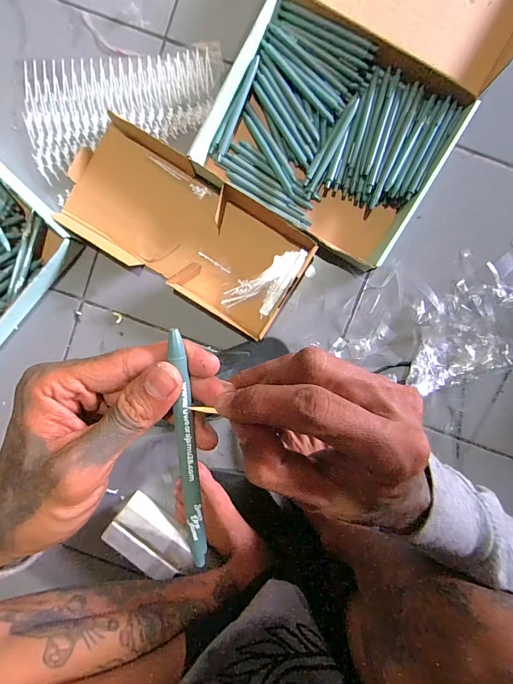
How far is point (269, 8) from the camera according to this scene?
1.462 ft

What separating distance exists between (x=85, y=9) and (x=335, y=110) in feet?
1.287

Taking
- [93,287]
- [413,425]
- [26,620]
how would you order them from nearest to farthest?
[413,425], [26,620], [93,287]

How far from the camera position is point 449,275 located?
1.682 feet

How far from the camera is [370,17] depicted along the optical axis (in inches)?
17.57

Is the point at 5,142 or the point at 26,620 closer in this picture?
the point at 26,620

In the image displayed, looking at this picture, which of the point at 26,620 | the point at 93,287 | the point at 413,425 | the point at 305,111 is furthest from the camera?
the point at 93,287

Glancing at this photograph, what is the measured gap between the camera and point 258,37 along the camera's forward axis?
0.457 metres

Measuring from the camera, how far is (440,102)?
45.3 centimetres

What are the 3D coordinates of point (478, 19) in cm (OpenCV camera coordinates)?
(28.2, -41.0, 43.6)

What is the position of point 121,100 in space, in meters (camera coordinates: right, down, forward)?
(-0.198, -0.355, 0.504)

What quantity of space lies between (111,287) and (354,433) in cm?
49.2

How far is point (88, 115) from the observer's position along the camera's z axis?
0.507 meters

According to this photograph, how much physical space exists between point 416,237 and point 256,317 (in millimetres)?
265

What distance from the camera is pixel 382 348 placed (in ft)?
1.687

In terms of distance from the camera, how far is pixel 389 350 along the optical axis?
20.11 inches

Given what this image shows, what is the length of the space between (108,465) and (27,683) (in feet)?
0.718

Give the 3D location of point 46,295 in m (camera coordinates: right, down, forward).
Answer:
(-0.333, -0.074, 0.544)

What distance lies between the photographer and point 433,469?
20.9 centimetres

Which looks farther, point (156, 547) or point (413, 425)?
point (156, 547)

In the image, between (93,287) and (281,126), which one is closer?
(281,126)

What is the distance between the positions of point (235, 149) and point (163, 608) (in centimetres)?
57.5

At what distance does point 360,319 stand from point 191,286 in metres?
0.264
